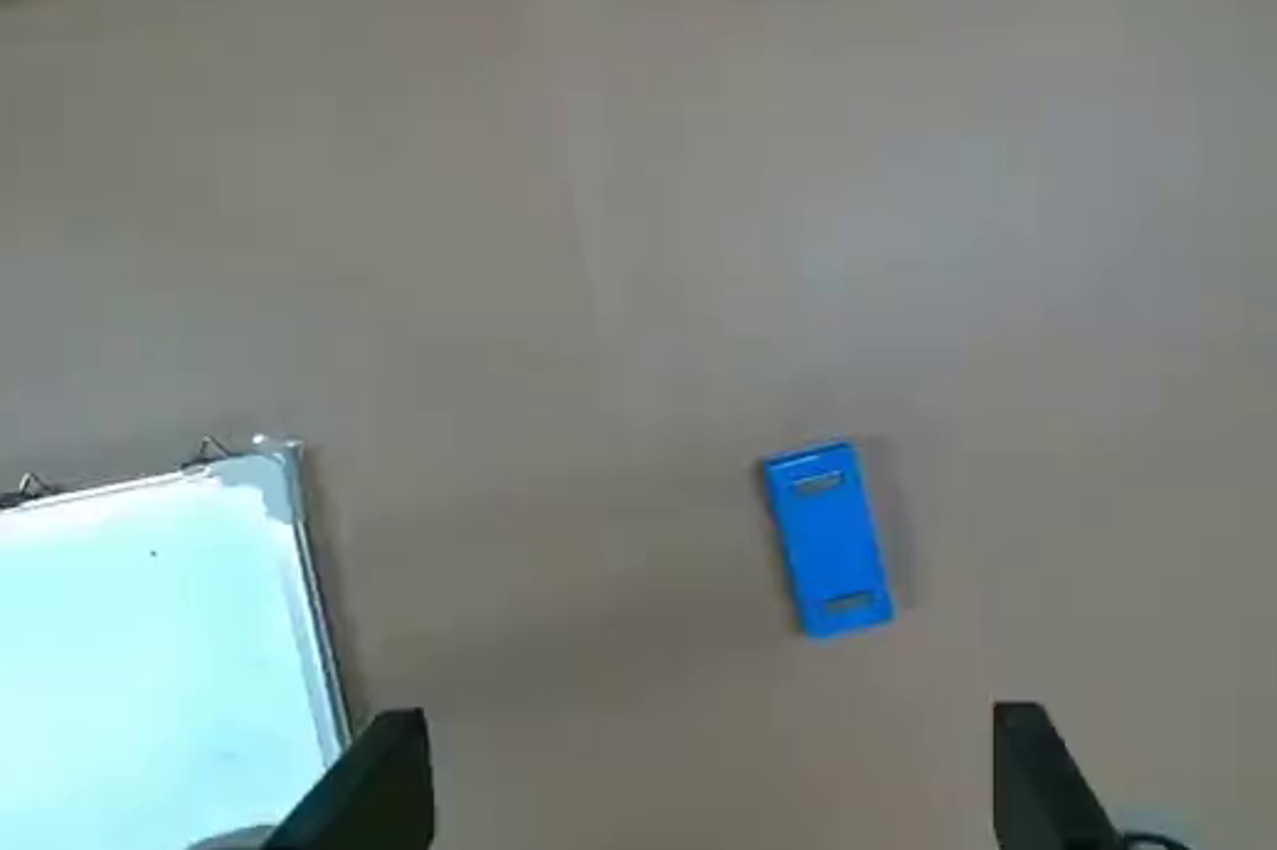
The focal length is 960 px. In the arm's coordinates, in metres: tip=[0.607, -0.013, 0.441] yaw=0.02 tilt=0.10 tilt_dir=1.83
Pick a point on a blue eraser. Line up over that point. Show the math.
Blue eraser: at (814, 484)
Spot straight below the gripper: (777, 454)
Offset right in the picture ≈ 0.022 m
Offset up in the picture ≈ -0.015 m
Picture right, in the arm's axes = (cos(yaw), sin(yaw)) = (cos(0.02), sin(0.02)) = (1.000, 0.020)
Picture up, in the arm's axes = (-sin(yaw), cos(yaw)) = (-0.020, 1.000)
Move = offset right · picture right + offset up · picture up = 0.022 · (1.000, 0.020) + (-0.015) · (-0.020, 1.000) = (0.022, -0.015) m
New position = tip + move = (0.607, -0.013) + (0.022, -0.015) = (0.629, -0.028) m
Distance to move = √(0.022² + (-0.015)²) = 0.027 m
Lined up to begin with (within 0.02 m)? 0.027 ≥ 0.02, so no
